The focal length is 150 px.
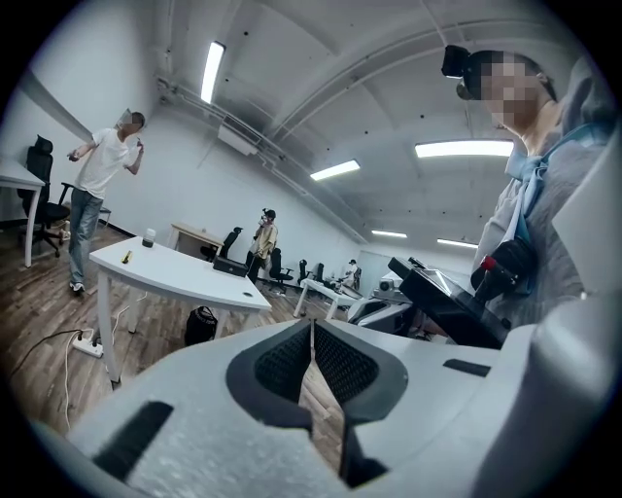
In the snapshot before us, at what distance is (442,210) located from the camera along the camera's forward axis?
3.20 metres

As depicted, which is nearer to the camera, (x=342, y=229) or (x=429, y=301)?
(x=429, y=301)

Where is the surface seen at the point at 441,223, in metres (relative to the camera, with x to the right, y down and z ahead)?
(4.152, -0.821, 3.743)

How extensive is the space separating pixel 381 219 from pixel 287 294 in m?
4.44

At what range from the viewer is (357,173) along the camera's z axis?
3.46 metres

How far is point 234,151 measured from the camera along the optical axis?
9.641ft

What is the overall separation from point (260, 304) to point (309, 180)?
13.504ft

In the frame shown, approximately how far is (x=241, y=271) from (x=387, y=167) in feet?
11.50

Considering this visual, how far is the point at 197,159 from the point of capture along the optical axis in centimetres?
248.4

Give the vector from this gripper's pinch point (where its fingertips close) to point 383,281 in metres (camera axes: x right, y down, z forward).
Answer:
(0.122, 0.006, 0.136)

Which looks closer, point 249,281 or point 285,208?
point 249,281

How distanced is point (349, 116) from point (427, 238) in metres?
4.54

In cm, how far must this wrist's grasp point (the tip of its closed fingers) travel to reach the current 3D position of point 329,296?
209.9

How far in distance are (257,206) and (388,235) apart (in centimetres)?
493.2

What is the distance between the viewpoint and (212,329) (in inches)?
41.03

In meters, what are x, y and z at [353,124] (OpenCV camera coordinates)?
(0.756, -2.239, 2.132)

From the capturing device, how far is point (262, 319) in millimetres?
1974

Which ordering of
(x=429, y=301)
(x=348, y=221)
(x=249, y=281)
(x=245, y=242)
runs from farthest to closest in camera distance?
(x=348, y=221) > (x=245, y=242) > (x=249, y=281) > (x=429, y=301)

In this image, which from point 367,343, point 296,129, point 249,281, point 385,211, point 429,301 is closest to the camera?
point 367,343

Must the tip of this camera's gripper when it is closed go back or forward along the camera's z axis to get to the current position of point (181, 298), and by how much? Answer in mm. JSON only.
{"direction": "forward", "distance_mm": 370}

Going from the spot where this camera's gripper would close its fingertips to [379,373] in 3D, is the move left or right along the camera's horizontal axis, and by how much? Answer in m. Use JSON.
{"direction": "right", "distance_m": 0.018}

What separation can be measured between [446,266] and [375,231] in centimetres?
255.8

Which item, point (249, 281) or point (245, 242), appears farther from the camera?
point (245, 242)

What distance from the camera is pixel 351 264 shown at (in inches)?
216.82

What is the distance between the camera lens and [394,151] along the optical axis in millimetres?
2336

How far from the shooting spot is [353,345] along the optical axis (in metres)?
0.06

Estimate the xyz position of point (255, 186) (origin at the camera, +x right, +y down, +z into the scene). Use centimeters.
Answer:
(-142.9, -159.6, 343.7)
